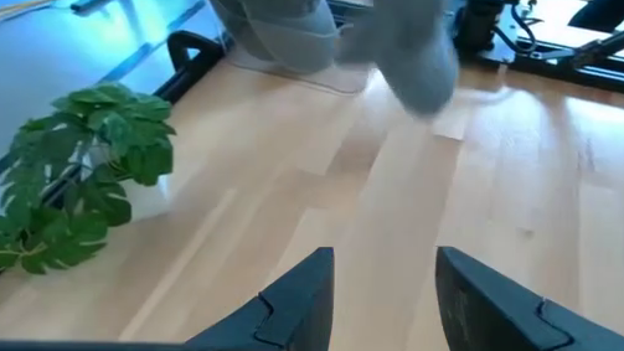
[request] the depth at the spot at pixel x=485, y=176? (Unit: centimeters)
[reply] 47.1 centimeters.
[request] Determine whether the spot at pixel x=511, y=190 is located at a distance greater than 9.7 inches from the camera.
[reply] Yes.
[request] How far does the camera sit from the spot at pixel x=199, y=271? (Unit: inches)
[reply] 15.4 inches.
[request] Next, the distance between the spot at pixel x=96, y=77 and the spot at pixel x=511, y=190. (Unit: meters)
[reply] 2.208 meters.
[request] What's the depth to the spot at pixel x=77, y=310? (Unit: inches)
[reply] 14.4 inches.
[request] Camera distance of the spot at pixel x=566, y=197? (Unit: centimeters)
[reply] 44.6 centimeters.
